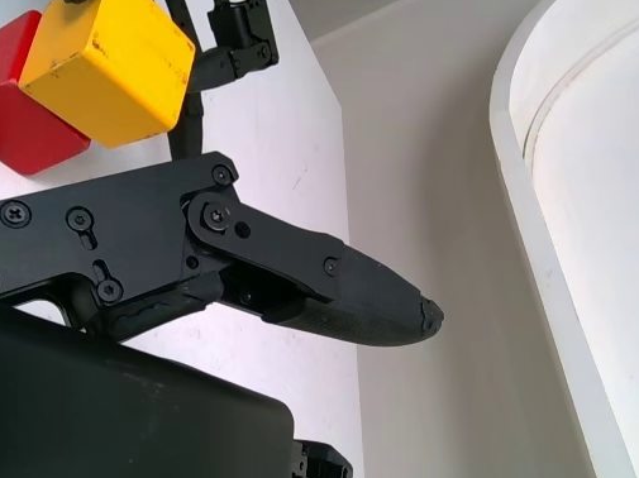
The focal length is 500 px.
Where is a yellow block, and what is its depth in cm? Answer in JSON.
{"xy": [109, 60], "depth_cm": 19.1}
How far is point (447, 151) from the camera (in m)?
0.991
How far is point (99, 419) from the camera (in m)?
0.066
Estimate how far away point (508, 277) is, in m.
0.818
